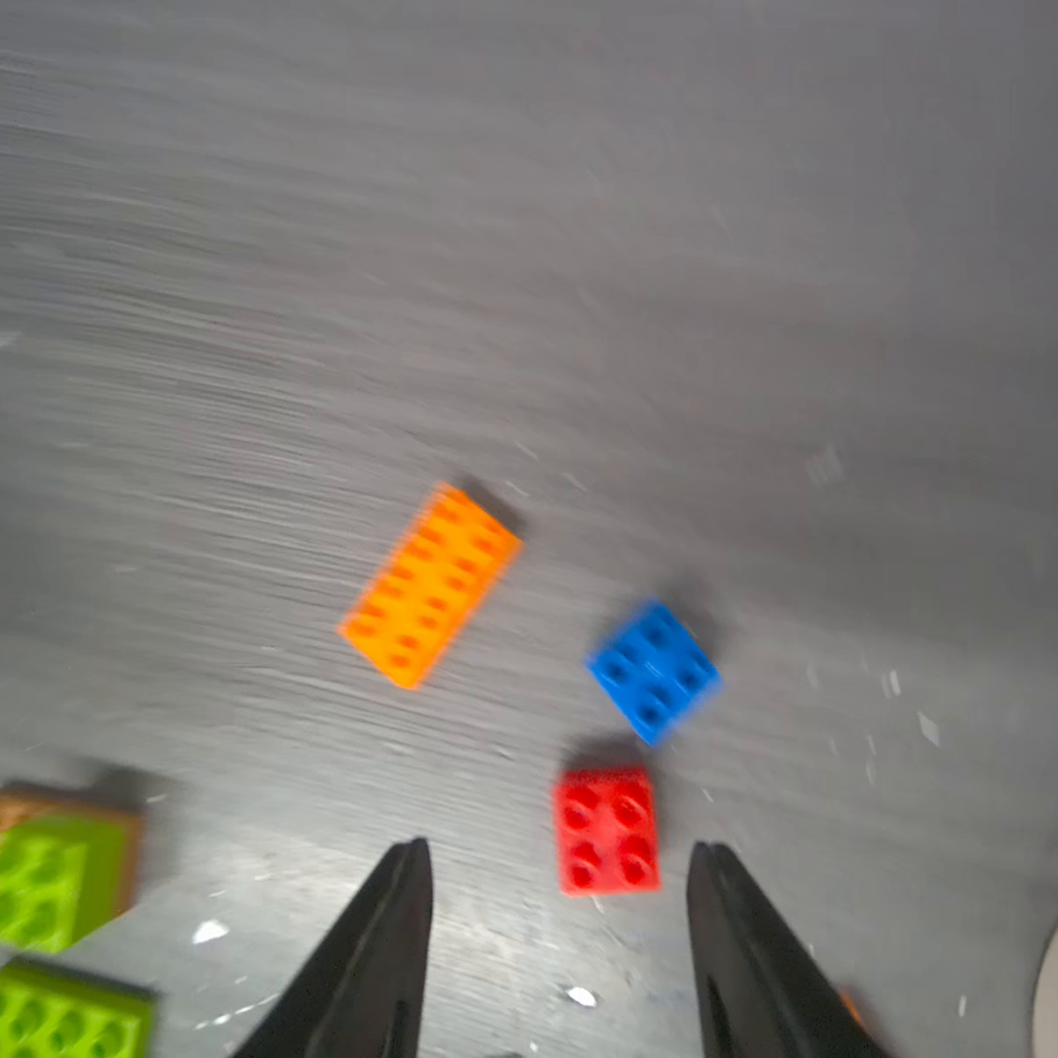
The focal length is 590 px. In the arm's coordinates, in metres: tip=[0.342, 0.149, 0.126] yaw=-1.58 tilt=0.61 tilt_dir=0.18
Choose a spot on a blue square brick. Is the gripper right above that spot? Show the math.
Blue square brick: pixel (650, 666)
Going straight down, the gripper lands at: (625, 735)
Offset right in the picture ≈ 0.009 m
Offset up in the picture ≈ 0.023 m
Picture right, in the arm's axes = (cos(yaw), sin(yaw)) = (cos(-1.58), sin(-1.58)) = (-0.009, -1.000)
Picture up, in the arm's axes = (-sin(yaw), cos(yaw)) = (1.000, -0.009)
Move = offset right × picture right + offset up × picture up = 0.009 × (-0.009, -1.000) + 0.023 × (1.000, -0.009) = (0.023, -0.009) m
Target = tip + move = (0.342, 0.149) + (0.023, -0.009) = (0.365, 0.140) m
Distance to move = √(0.023² + (-0.009)²) = 0.025 m
Lined up (within 0.02 m)? 0.025 ≥ 0.02, so no
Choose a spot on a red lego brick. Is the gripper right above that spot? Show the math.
Red lego brick: pixel (603, 802)
Going straight down, the gripper lands at: (625, 735)
Offset right in the picture ≈ -0.006 m
Offset up in the picture ≈ -0.016 m
Picture right, in the arm's axes = (cos(yaw), sin(yaw)) = (cos(-1.58), sin(-1.58)) = (-0.009, -1.000)
Picture up, in the arm's axes = (-sin(yaw), cos(yaw)) = (1.000, -0.009)
Move = offset right × picture right + offset up × picture up = -0.006 × (-0.009, -1.000) + (-0.016) × (1.000, -0.009) = (-0.016, 0.006) m
Target = tip + move = (0.342, 0.149) + (-0.016, 0.006) = (0.326, 0.155) m
Distance to move = √((-0.016)² + 0.006²) = 0.017 m
Lined up (within 0.02 m)? 0.017 < 0.02, so yes
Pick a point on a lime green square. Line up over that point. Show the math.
Lime green square: pixel (50, 872)
Going straight down, the gripper lands at: (625, 735)
Offset right in the picture ≈ -0.188 m
Offset up in the picture ≈ -0.042 m
Picture right, in the arm's axes = (cos(yaw), sin(yaw)) = (cos(-1.58), sin(-1.58)) = (-0.009, -1.000)
Picture up, in the arm's axes = (-sin(yaw), cos(yaw)) = (1.000, -0.009)
Move = offset right × picture right + offset up × picture up = -0.188 × (-0.009, -1.000) + (-0.042) × (1.000, -0.009) = (-0.040, 0.188) m
Target = tip + move = (0.342, 0.149) + (-0.040, 0.188) = (0.302, 0.337) m
Distance to move = √((-0.040)² + 0.188²) = 0.192 m
Lined up already (within 0.02 m)? 0.192 ≥ 0.02, so no
